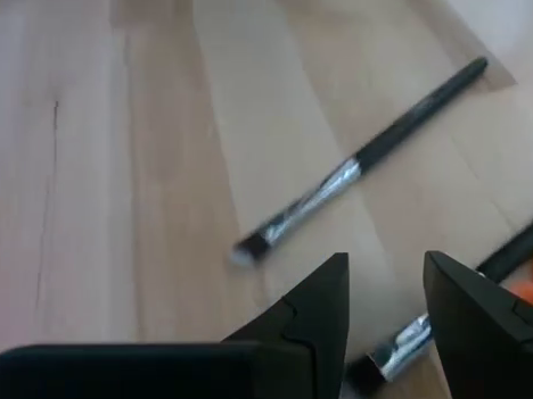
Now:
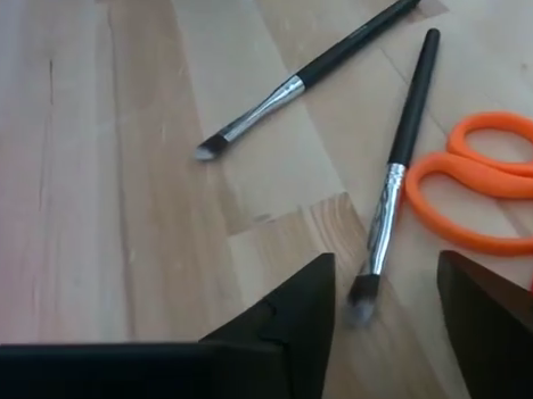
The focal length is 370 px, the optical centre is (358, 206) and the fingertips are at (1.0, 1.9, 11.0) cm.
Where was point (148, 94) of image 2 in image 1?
[172, 164]
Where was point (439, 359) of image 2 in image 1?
out of view
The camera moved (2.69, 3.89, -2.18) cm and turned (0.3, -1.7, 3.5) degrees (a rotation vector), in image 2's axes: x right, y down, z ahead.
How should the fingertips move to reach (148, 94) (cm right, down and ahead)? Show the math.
In image 1: (172, 164)
Lens distortion: small
With the camera's turn undone = (172, 164) rotated by (-0.3, 1.7, -3.5) degrees = (184, 177)
Shift in y = 177 − 94 = 83 px
Pixels from centre = 177 − 206 = -29 px
Depth = (focal length × move down − pixels from centre × move ahead) / shift = (370 × 3.89 − (-29) × (-2.18)) / 83 = (1439.3 − 63.22) / 83 = 1376.08 / 83 = 16.6 cm
Right of the camera = (x − centre x) × depth / focal length = (148 − 358) × 16.6 / 370 = -9.4 cm
Down from the camera = (y − centre y) × depth / focal length = (94 − 206) × 16.6 / 370 = -5.0 cm
Offset = (right, down, depth) − fingertips = (-9.4, -5.0, 16.6) − (1.0, 1.9, 11.0) = (-10.4, -6.9, 5.6) cm
If I closed now, would that point be between the fingertips? no
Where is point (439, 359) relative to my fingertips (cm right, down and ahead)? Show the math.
In image 1: out of view, so can't triangulate
Depth by eye ≈ 9.7 cm
Right of the camera = (x − centre x) × depth / focal length = (439 − 358) × 9.7 / 370 = 2.1 cm
Down from the camera = (y − centre y) × depth / focal length = (359 − 206) × 9.7 / 370 = 4.0 cm
Offset = (right, down, depth) − fingertips = (2.1, 4.0, 9.7) − (1.0, 1.9, 11.0) = (1.1, 2.1, -1.3) cm
If I closed now, would that point be between the fingertips? maybe
